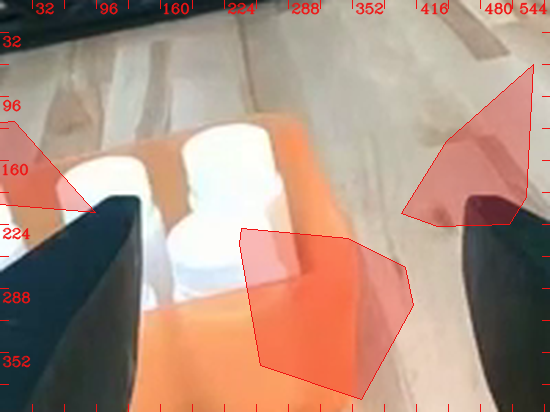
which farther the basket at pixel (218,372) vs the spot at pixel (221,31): spot at pixel (221,31)
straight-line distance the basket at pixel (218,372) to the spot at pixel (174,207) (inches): 4.3
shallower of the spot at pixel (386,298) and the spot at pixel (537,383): spot at pixel (537,383)
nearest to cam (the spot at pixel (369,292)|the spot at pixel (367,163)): spot at pixel (369,292)
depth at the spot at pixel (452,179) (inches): 17.5
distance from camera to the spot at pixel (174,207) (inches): 15.2
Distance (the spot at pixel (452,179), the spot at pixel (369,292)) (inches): 3.7
